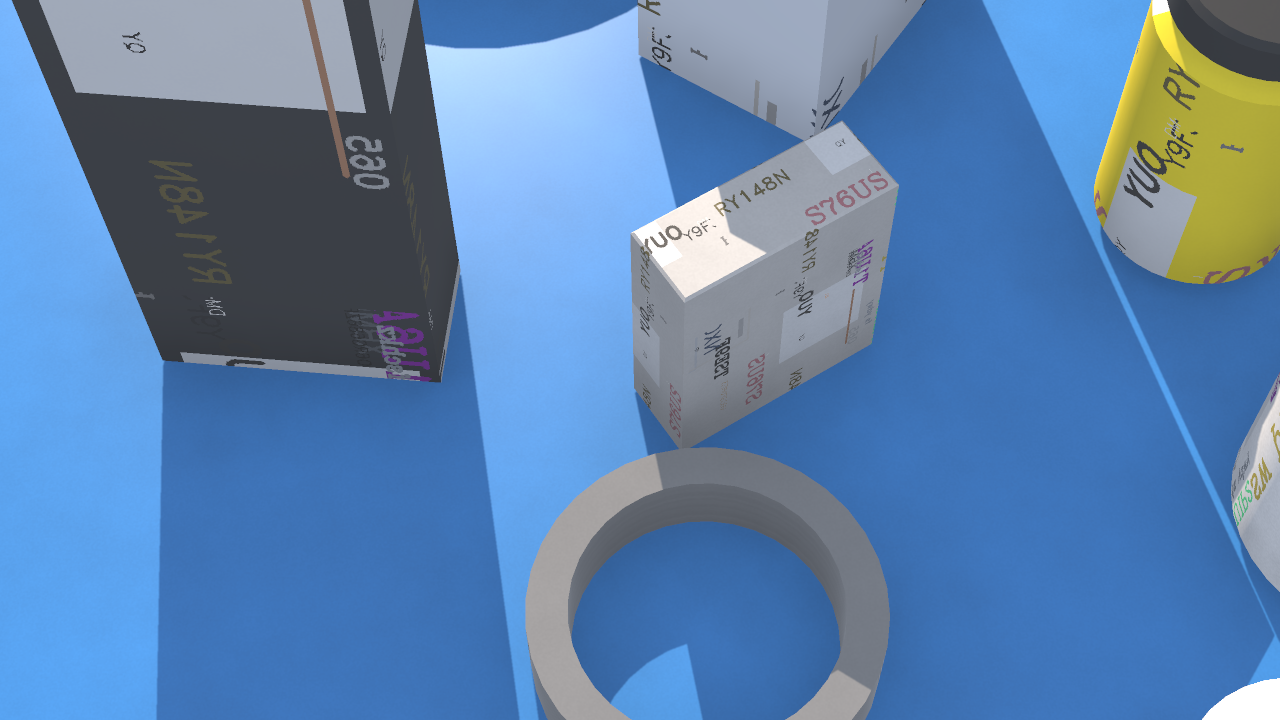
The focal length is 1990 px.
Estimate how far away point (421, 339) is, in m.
0.584
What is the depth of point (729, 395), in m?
0.580
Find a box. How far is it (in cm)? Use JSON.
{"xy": [759, 283], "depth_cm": 53.7}
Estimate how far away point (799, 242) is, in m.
0.532
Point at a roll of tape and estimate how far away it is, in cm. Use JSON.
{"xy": [706, 498], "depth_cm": 56.8}
